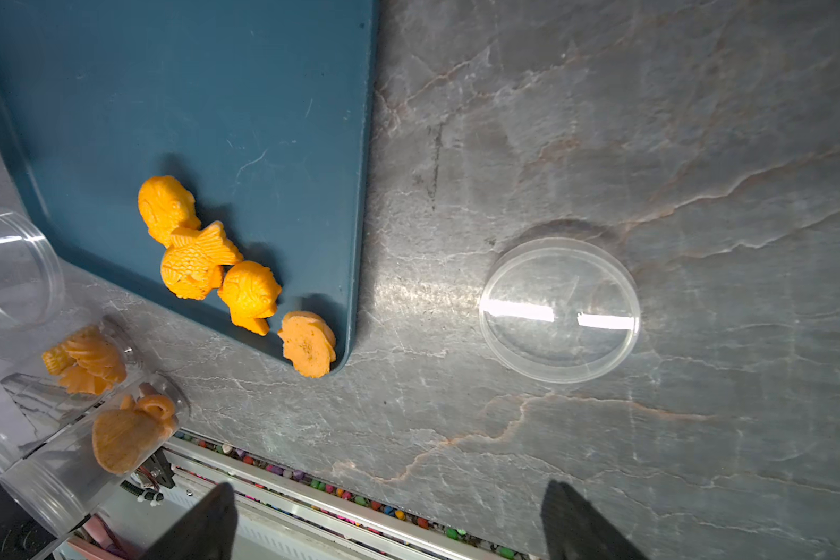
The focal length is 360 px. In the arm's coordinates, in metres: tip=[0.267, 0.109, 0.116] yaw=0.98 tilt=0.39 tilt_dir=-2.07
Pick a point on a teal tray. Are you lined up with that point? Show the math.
Teal tray: at (179, 76)
Going straight down, the gripper lands at: (472, 308)
Error right in the image ≈ -0.168 m
Error up in the image ≈ 0.098 m
Image right, in the arm's axes = (cos(yaw), sin(yaw)) = (cos(0.98), sin(0.98)) = (0.557, 0.830)
Image up, in the arm's axes = (-sin(yaw), cos(yaw)) = (-0.830, 0.557)
Move = error right × image right + error up × image up = -0.168 × (0.557, 0.830) + 0.098 × (-0.830, 0.557) = (-0.175, -0.085) m
New position = tip + move = (0.267, 0.109) + (-0.175, -0.085) = (0.092, 0.024) m
Distance to move = √((-0.175)² + (-0.085)²) = 0.195 m
Lined up (within 0.02 m)? 0.195 ≥ 0.02, so no
